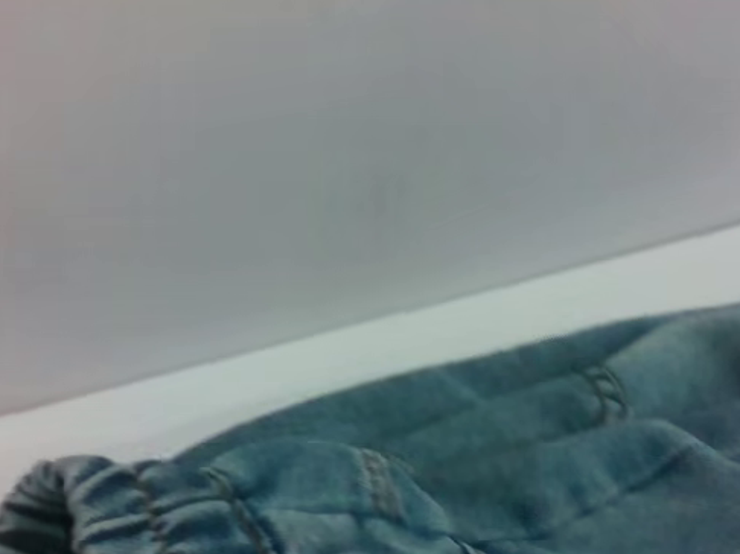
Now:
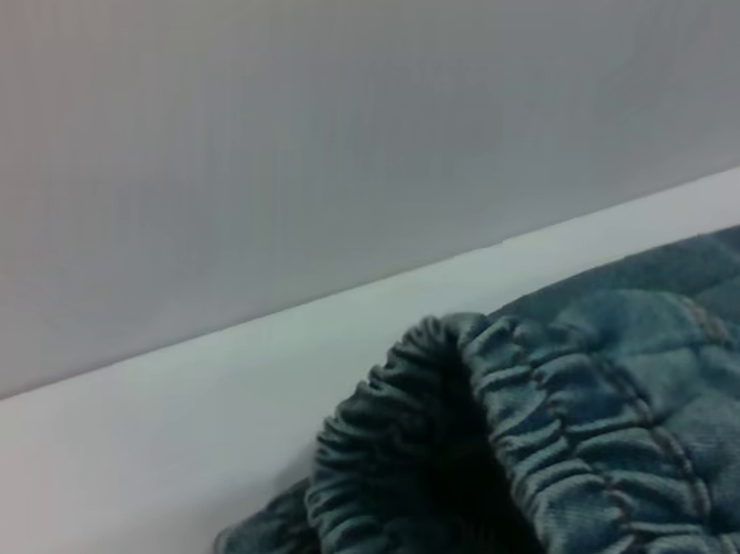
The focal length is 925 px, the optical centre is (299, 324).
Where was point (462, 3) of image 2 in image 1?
[161, 109]
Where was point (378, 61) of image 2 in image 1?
[68, 157]
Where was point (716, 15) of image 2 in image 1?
[434, 145]
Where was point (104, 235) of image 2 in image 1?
out of view
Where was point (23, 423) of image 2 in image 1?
out of view
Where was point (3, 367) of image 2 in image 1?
out of view
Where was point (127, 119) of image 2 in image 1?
out of view
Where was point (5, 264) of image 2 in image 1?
out of view
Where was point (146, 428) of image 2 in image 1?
out of view
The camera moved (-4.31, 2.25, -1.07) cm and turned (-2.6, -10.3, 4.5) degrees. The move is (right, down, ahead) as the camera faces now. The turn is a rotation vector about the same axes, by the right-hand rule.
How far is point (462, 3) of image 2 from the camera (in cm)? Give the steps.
In image 1: (161, 109)
Lens distortion: small
Without the rotation = (161, 109) rotated by (2.6, 10.3, -4.5) degrees = (310, 72)
Parallax in x = 310 − 462 = -152 px
Pixels from centre = 310 − 299 = 11 px
Depth = (focal length × move right − pixels from centre × move ahead) ÷ parallax = (925 × (-4.31) − 11 × (-1.07)) ÷ (-152) = (-3986.75 − (-11.77)) ÷ (-152) = -3974.98 ÷ (-152) = 26.2 cm
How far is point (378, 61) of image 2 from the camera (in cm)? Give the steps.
In image 1: (68, 157)
Lens distortion: small
Without the rotation = (68, 157) rotated by (2.6, 10.3, -4.5) degrees = (224, 131)
Parallax in x = 224 − 378 = -154 px
Pixels from centre = 224 − 299 = -75 px
Depth = (focal length × move right − pixels from centre × move ahead) ÷ parallax = (925 × (-4.31) − (-75) × (-1.07)) ÷ (-154) = (-3986.75 − 80.25) ÷ (-154) = -4067 ÷ (-154) = 26.4 cm
